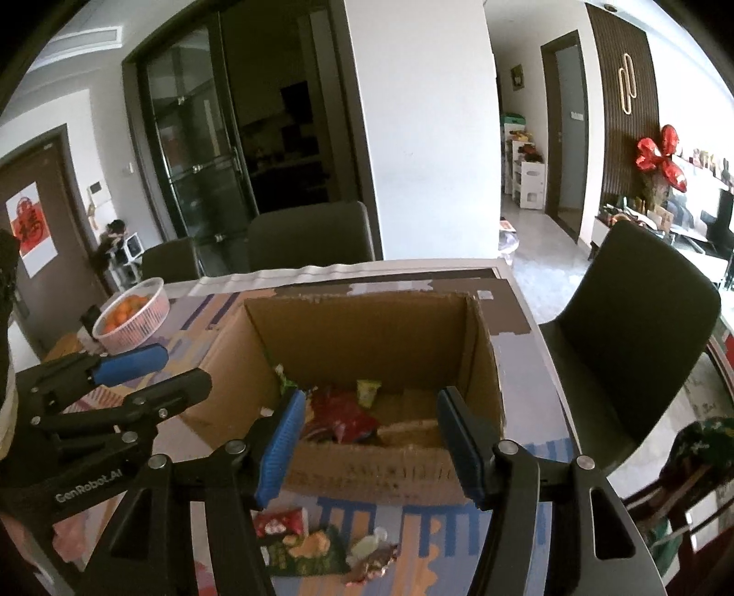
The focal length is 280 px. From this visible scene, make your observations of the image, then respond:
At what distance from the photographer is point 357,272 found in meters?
0.603

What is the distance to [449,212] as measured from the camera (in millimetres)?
1233

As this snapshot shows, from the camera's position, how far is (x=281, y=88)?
113.6 cm

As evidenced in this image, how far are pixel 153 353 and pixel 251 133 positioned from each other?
170.0cm

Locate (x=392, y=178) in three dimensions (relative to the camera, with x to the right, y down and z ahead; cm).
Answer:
(9.8, -62.5, 117.5)

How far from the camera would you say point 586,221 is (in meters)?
1.852

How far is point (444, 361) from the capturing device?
0.286 meters

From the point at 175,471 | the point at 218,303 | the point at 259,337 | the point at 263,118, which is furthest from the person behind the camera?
the point at 263,118

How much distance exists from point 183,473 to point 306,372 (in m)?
0.271

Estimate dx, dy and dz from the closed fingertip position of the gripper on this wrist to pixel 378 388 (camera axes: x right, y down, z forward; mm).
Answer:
(8, 49, 198)

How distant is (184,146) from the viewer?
49.47 inches

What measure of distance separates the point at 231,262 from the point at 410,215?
49.93 inches

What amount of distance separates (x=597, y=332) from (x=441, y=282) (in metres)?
0.417

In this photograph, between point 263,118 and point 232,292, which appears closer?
point 232,292

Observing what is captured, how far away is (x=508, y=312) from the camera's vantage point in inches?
16.95

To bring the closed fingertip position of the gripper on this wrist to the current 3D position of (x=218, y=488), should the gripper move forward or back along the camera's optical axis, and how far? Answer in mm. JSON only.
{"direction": "back", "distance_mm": 73}

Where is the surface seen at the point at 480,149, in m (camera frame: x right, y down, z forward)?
(0.478, -0.730, 1.017)

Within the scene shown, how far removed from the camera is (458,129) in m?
0.980

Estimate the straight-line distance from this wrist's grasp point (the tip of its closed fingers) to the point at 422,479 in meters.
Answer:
0.079

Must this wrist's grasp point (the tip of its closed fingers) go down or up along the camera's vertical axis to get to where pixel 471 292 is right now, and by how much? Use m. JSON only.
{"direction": "up", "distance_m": 0.079}

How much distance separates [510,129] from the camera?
9.160ft

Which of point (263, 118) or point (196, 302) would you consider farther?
point (263, 118)

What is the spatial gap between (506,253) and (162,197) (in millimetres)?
2405

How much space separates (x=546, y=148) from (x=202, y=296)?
11.430 ft

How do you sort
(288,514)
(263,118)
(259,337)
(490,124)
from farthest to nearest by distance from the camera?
(263,118)
(490,124)
(259,337)
(288,514)

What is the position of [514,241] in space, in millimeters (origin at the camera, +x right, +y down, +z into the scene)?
(967, -503, 1693)
